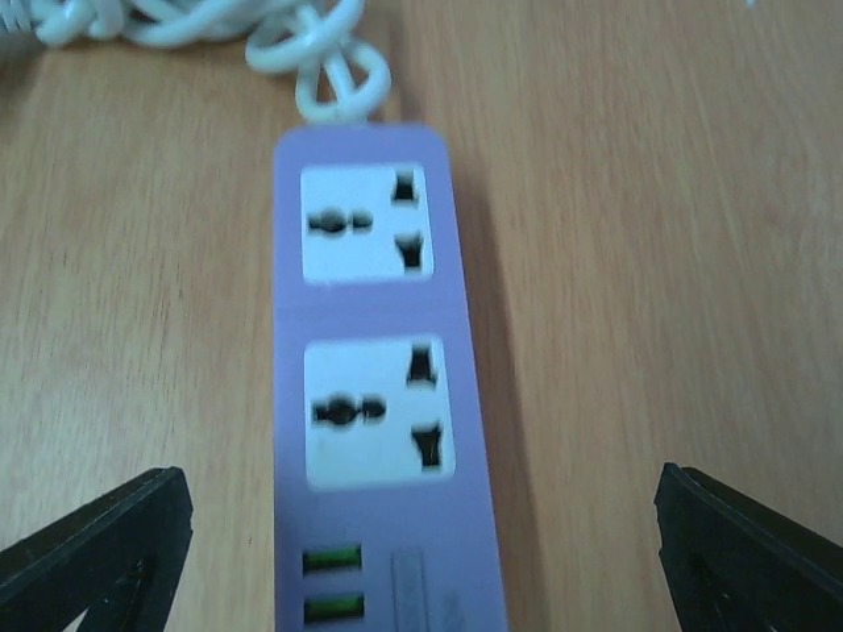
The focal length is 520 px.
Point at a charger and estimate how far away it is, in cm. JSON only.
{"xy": [299, 36], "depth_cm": 17.6}
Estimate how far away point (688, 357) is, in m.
0.165
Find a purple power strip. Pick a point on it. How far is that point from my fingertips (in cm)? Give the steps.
Where the fingertips would meet: at (421, 495), depth: about 9.5 cm
Purple power strip: at (387, 540), depth: about 11.2 cm
Forward = object depth - fingertip depth = 11.2 - 9.5 = 1.7 cm
Right of the fingertips: about -0.7 cm
Down from the fingertips: about 1.6 cm
Straight-line distance = sqrt(forward^2 + right^2 + down^2) = sqrt(1.7^2 + (-0.7)^2 + 1.6^2) = 2.4 cm
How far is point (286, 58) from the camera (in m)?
0.174
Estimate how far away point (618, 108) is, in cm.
19.6
